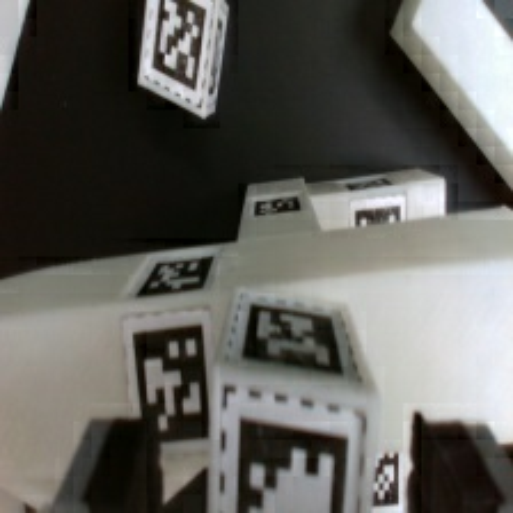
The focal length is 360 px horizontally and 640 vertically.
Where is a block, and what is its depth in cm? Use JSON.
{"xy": [294, 413], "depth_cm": 6.5}
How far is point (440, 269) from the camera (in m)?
0.095
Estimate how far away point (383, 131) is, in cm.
19.2
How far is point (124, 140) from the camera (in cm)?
19.5
